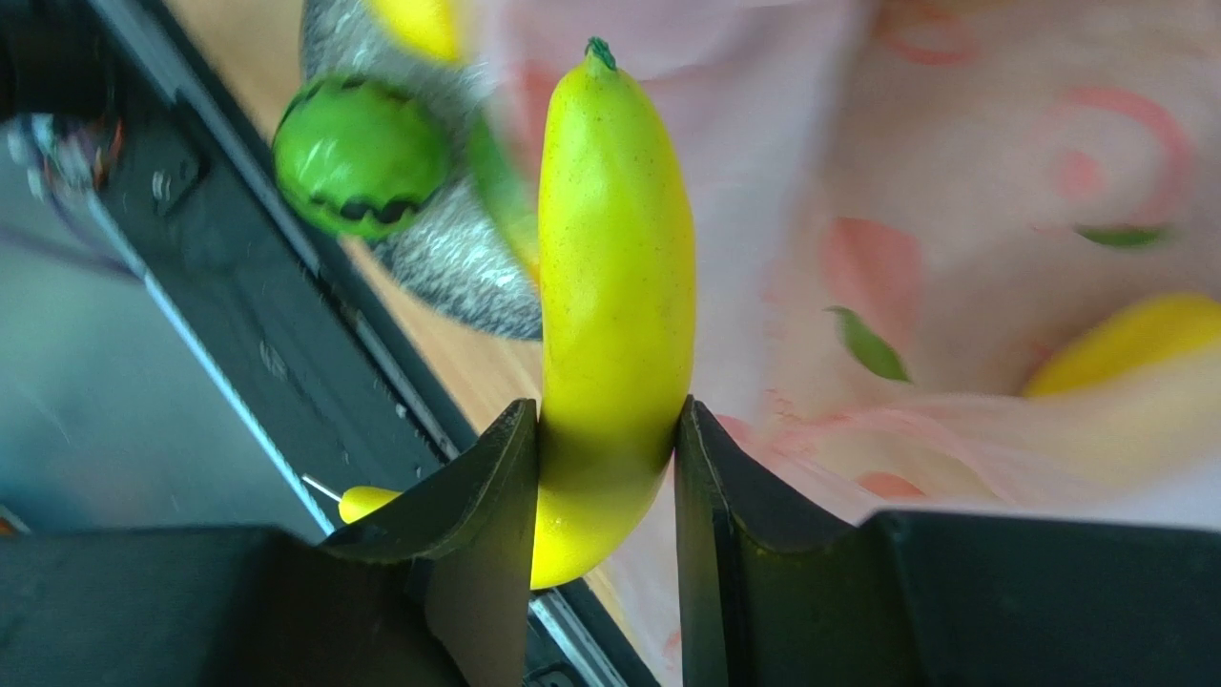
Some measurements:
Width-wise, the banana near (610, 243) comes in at 31 millimeters.
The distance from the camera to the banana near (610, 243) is 111 millimeters.
